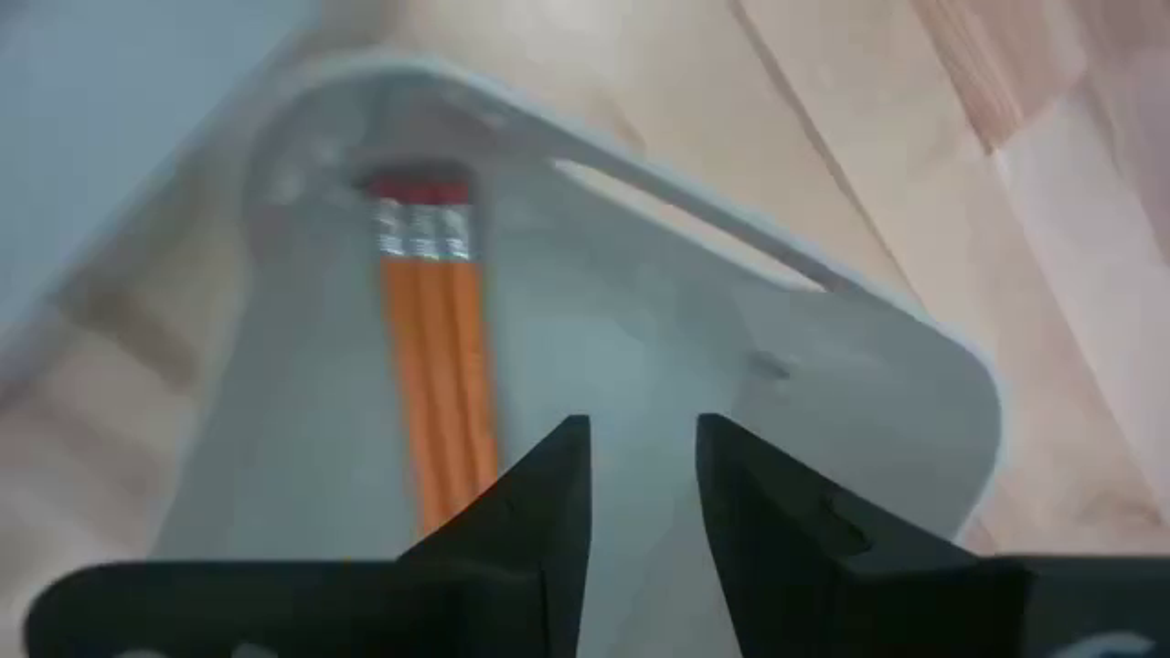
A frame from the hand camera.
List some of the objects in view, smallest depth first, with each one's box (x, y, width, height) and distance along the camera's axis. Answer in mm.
- orange pencil: [371, 181, 82, 355], 151 mm
- orange pencil: [441, 183, 58, 311], 155 mm
- orange pencil: [408, 186, 67, 329], 157 mm
- light gray plastic object: [157, 55, 843, 601], 169 mm

